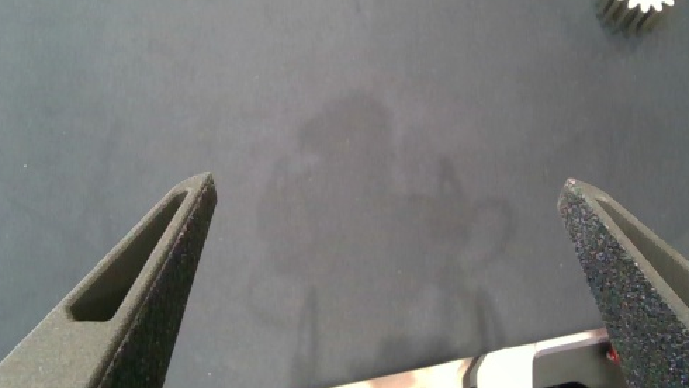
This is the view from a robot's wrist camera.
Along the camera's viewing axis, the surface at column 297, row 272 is 29 centimeters out.
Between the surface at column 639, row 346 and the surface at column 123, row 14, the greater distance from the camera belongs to the surface at column 123, row 14.
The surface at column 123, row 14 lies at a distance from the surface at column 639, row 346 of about 38 centimeters.
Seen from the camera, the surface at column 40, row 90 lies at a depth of 34 centimeters.
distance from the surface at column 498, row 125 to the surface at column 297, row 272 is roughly 16 centimeters
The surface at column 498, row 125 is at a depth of 30 centimeters.
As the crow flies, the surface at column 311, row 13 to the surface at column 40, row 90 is 21 centimeters.
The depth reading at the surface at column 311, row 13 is 33 centimeters.
